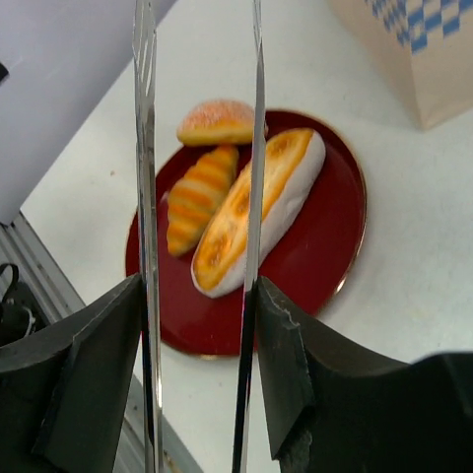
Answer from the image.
**Sideways adjustment for the croissant at x=198, y=194, in meters?**
Left 0.014 m

**How far would the fingers have to move in a straight line to touch the dark red plate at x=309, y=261, in meters?**
0.258 m

**Fingertips to the sugar-topped roll at x=218, y=122: how far, in meters?**
0.330 m

**Which side of the fingers is the bag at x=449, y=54 on, and how far over, in meters?**
Right 0.194 m

**L/R offset to the oblong cream-topped loaf at x=297, y=152 from the tips, in meters?**
Right 0.088 m

